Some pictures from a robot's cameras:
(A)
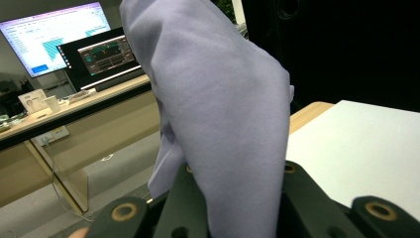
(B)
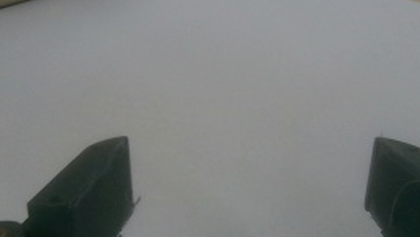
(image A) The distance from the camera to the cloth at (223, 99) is 0.2 ft.
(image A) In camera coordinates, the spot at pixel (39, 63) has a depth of 12.4 ft.
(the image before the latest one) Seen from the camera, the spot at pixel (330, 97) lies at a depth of 4.4 ft.
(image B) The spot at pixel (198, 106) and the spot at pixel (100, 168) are 0.6 ft apart.
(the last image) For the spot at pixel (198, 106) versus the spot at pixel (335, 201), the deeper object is the spot at pixel (198, 106).
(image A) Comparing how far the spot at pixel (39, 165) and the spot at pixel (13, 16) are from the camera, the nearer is the spot at pixel (39, 165).
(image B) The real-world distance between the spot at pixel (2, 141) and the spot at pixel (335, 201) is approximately 0.7 ft.
